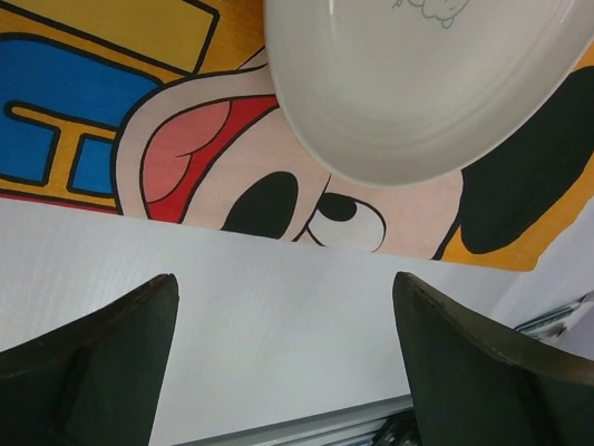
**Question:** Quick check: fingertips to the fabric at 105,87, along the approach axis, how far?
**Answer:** approximately 6.4 centimeters

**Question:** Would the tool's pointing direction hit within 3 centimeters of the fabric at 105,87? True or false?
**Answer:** false

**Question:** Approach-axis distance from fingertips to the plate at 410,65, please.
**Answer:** approximately 12.4 centimeters

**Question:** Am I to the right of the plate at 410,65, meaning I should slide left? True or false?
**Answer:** false

